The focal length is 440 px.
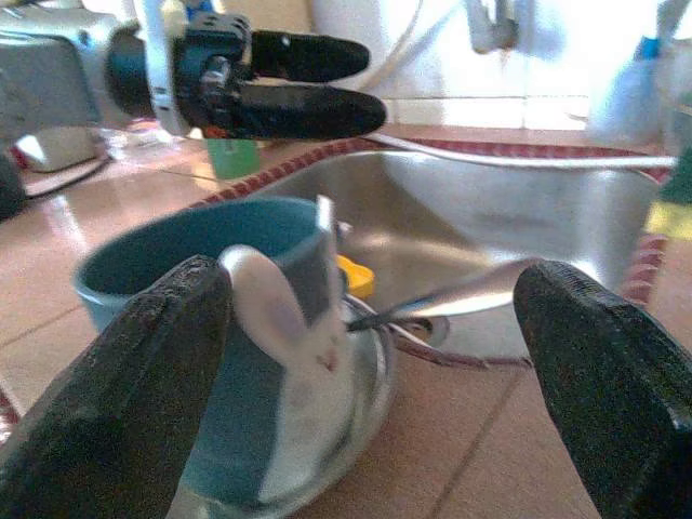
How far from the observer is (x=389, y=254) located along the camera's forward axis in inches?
24.11

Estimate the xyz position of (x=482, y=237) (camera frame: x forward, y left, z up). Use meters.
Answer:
(0.542, -0.173, 0.021)

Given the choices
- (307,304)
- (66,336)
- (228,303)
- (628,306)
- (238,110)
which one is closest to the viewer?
(628,306)

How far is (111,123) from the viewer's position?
0.233 m

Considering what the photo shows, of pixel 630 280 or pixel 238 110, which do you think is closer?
pixel 238 110

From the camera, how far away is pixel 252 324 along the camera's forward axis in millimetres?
102

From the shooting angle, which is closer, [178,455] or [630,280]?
[178,455]

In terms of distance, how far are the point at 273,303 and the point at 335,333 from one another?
1.23 inches

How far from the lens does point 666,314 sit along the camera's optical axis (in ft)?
0.713

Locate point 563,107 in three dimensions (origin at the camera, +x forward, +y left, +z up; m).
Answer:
(0.493, -0.250, 0.167)

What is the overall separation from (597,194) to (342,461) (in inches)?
15.27

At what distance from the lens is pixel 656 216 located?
0.911 ft

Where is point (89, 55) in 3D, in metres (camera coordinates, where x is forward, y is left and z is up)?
(0.211, 0.123, 0.096)

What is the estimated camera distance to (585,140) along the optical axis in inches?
17.72

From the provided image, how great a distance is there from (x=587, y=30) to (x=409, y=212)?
28.1cm

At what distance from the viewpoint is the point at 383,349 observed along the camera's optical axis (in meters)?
0.186

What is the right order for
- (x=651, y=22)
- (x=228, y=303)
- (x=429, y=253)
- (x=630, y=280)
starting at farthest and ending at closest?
(x=429, y=253)
(x=651, y=22)
(x=630, y=280)
(x=228, y=303)

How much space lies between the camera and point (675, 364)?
6.1 cm

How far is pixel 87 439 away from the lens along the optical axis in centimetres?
5.3

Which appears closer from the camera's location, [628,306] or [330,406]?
[628,306]

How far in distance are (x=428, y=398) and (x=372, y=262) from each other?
0.421 metres

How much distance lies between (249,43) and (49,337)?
229 mm

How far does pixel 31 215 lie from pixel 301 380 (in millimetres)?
592
